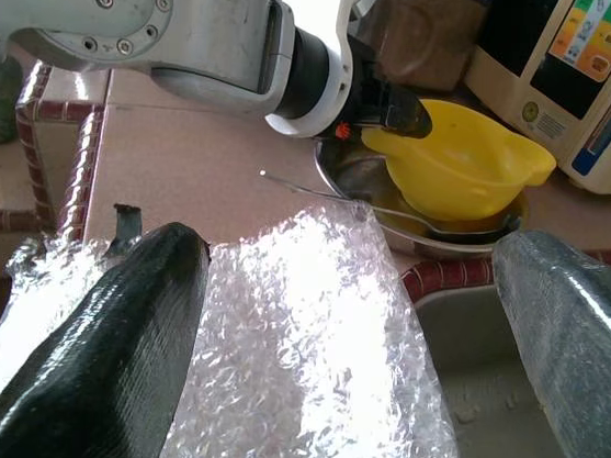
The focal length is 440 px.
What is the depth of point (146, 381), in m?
0.066
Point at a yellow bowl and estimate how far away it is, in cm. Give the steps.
Location: (507, 162)
Edges: (422, 101), (501, 209)
Apparent size = √((501 - 422)² + (209 - 101)²) = 134 px
Real size ≈ 10.4 cm
Distance from the camera = focal length × real size / apparent size = 440 × 10.4 / 134 = 34.1 cm
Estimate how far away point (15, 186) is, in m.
0.429
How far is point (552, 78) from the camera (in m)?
0.401
